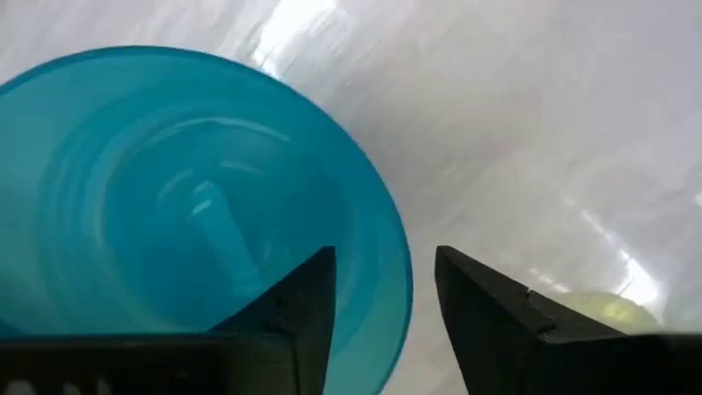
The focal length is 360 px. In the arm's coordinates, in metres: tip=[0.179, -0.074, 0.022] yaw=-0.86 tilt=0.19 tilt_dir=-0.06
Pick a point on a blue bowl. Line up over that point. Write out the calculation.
Blue bowl: pixel (183, 177)
Spot straight below the gripper: (366, 227)
Offset right in the picture ≈ -0.068 m
Offset up in the picture ≈ 0.024 m
Picture right, in the arm's axes = (cos(yaw), sin(yaw)) = (cos(-0.86), sin(-0.86)) = (0.652, -0.758)
Picture up, in the arm's axes = (-sin(yaw), cos(yaw)) = (0.758, 0.652)
Move = offset right × picture right + offset up × picture up = -0.068 × (0.652, -0.758) + 0.024 × (0.758, 0.652) = (-0.026, 0.067) m
New position = tip + move = (0.179, -0.074) + (-0.026, 0.067) = (0.153, -0.007) m
Length of the move = √((-0.026)² + 0.067²) = 0.072 m
Already lined up (within 0.02 m)? 0.072 ≥ 0.02, so no
